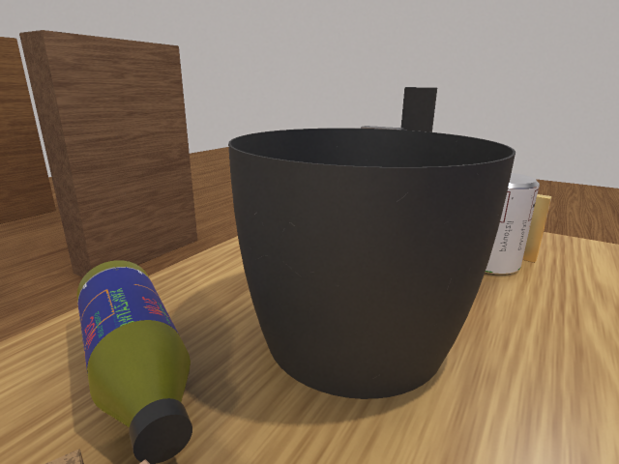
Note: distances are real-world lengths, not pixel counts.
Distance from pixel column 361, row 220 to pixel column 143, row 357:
0.151m
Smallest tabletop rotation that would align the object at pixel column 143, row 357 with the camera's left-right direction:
58°
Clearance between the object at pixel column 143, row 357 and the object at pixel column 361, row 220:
0.055m
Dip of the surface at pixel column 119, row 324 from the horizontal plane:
13°
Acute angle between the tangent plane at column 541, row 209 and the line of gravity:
1°
